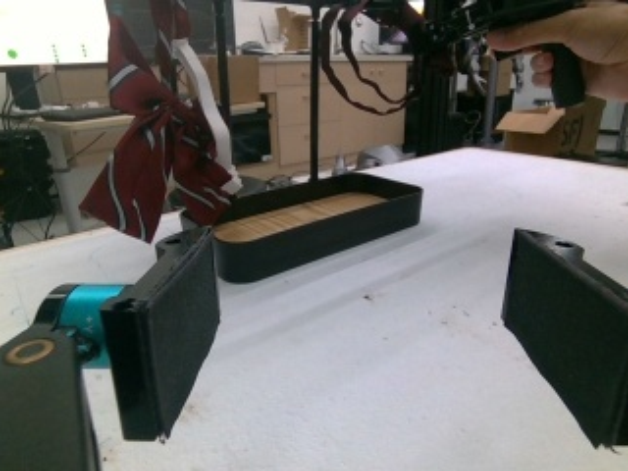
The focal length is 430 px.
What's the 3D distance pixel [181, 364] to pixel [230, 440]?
~4.2 inches

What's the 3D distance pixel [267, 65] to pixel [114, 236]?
~104.5 inches

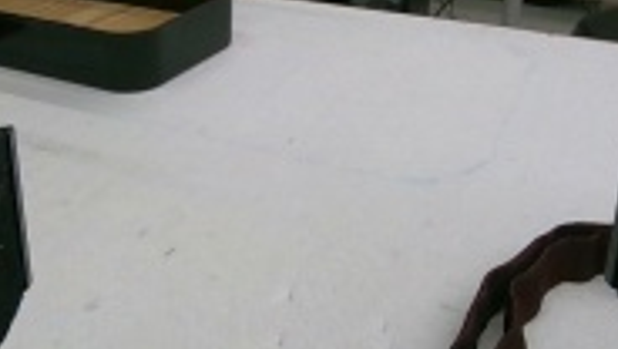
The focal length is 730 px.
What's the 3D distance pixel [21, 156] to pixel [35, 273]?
~3.2 inches

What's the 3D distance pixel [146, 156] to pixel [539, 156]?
~6.1 inches

